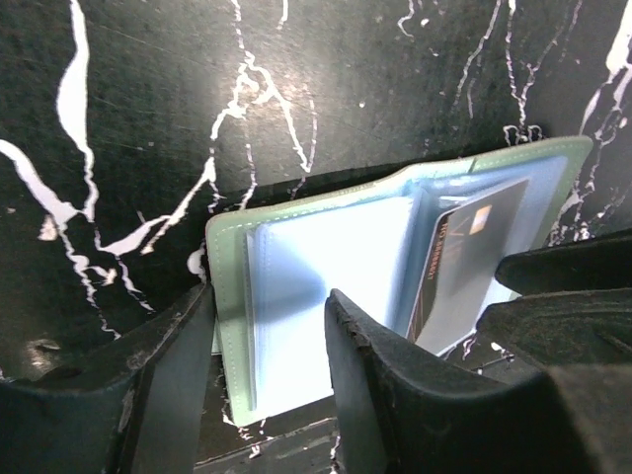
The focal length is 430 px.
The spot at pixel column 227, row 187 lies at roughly 13.0 cm from the camera.
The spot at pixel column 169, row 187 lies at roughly 12.1 cm from the camera.
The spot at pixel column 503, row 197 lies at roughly 17.5 cm from the camera.
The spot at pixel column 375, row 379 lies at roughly 7.5 cm from the camera.
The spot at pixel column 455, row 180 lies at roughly 16.3 cm from the camera.
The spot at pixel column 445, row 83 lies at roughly 14.6 cm from the camera.
